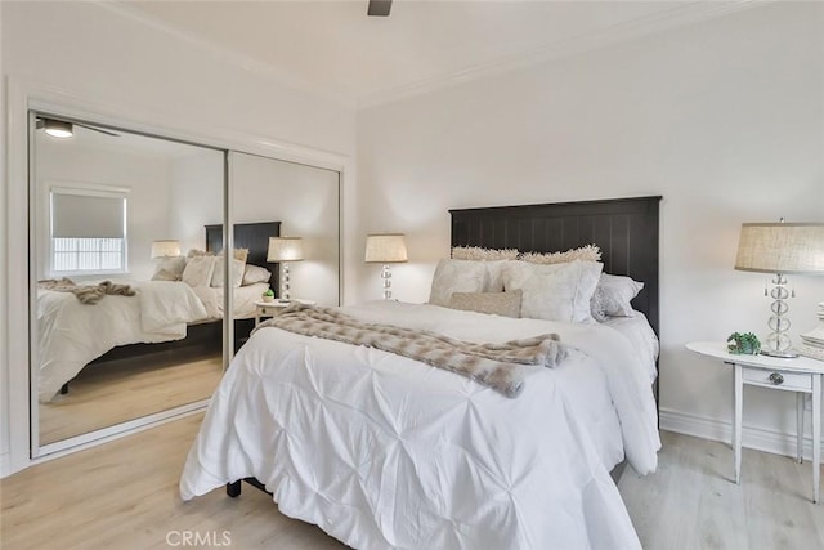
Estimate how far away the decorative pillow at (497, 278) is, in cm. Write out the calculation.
Edge pixels: (486, 261), (514, 261)
Actual size ~ 19.0 cm
Apparent size = 514 - 486 = 28 px
Focal length ~ 430 px
Depth = focal length * actual size / apparent size = 430 * 19.0 / 28 = 291.8 cm
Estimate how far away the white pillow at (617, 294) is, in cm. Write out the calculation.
Edge pixels: (620, 275), (602, 322)
Actual size ~ 30.8 cm
Apparent size = sqrt((620 - 602)**2 + (322 - 275)**2) = 50 px
Depth = focal length * actual size / apparent size = 430 * 30.8 / 50 = 264.9 cm
